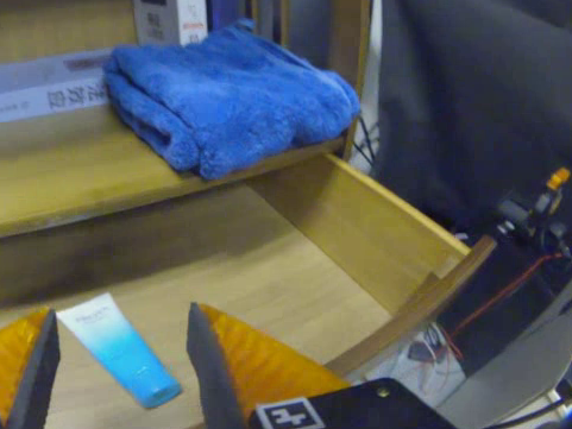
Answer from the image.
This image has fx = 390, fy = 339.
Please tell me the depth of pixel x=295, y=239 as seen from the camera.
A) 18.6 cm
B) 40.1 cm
B)
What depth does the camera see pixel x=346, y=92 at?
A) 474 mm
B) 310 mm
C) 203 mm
B)
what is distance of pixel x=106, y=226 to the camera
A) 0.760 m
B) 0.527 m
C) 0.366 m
C)
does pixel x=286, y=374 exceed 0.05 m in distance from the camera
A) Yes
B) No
A)
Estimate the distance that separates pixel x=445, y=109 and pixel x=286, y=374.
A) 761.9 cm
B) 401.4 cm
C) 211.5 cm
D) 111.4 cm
D)
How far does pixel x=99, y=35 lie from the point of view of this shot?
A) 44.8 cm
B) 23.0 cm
A)
